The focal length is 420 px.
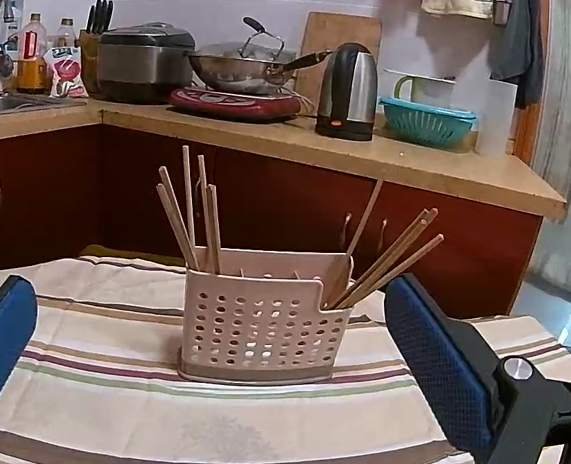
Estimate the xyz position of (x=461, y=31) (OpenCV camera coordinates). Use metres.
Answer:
(0.585, -0.598, 1.159)

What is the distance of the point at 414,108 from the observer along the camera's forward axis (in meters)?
1.024

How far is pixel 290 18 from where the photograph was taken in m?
1.320

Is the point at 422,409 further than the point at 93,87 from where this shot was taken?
No

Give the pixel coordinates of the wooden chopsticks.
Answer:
(213, 229)

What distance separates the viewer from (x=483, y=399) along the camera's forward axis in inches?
3.01

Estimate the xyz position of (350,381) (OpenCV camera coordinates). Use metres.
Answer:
(0.084, 0.185, 0.497)

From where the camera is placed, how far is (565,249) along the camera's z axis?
4.916 feet

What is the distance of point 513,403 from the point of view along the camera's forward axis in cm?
7.1

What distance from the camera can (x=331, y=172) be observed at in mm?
863

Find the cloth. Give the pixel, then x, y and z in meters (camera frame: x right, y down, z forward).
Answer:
(199, 460), at (-0.071, 0.220, 0.354)

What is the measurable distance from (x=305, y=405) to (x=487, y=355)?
40.0 cm

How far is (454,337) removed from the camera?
9.3 cm

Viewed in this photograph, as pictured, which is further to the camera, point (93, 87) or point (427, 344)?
point (93, 87)

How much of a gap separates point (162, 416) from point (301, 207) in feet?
1.929

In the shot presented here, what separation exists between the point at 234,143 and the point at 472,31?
87.0 cm

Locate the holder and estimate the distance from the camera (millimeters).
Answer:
(259, 326), 437 millimeters

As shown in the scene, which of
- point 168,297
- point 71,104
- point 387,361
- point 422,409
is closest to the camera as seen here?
point 422,409

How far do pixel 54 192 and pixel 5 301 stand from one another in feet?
3.209

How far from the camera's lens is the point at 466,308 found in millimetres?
862
